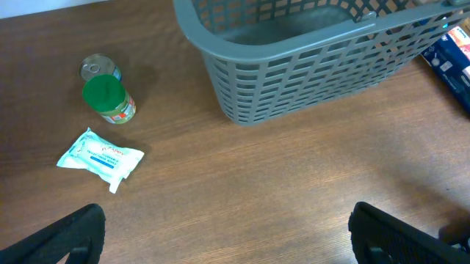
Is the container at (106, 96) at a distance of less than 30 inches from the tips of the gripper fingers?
yes

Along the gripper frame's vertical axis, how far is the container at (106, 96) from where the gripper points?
down by 2.1 inches

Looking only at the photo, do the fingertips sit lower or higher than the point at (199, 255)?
higher

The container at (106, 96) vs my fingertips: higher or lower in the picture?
higher

